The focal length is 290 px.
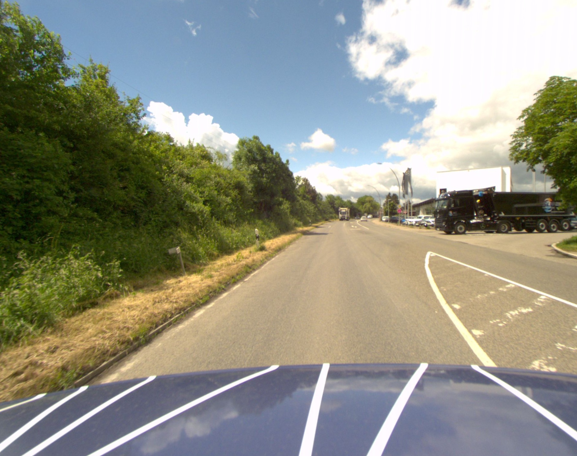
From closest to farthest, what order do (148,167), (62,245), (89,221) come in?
(62,245) < (89,221) < (148,167)

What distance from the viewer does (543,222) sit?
883 inches

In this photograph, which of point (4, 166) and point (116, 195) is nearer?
point (4, 166)

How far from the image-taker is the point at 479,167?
52873 millimetres

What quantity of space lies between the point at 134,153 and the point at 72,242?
13.9 ft

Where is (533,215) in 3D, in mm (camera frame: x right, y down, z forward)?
(21217, -1060, 22363)

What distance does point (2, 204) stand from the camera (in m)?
7.15

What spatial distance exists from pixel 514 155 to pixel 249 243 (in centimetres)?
1480

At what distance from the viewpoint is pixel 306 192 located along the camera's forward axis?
60.9 meters

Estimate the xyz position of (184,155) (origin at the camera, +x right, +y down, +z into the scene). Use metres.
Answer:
(-6.69, -4.79, 20.16)

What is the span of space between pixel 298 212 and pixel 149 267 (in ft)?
117

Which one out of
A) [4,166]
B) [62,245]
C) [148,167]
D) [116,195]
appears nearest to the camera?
[4,166]

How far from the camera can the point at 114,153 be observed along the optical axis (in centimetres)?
1080

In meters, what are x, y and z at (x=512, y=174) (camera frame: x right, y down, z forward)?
(50.18, -11.73, 58.03)

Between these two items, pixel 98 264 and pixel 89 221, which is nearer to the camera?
pixel 98 264

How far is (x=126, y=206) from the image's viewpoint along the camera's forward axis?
10.9m

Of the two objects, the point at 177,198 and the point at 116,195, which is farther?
the point at 177,198

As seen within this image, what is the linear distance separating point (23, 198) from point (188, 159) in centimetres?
1160

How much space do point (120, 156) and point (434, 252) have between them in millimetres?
12873

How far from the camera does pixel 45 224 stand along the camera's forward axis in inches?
298

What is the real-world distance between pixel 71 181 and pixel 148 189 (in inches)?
98.7

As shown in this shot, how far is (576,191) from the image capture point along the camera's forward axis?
11.2m

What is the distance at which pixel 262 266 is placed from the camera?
33.1 ft
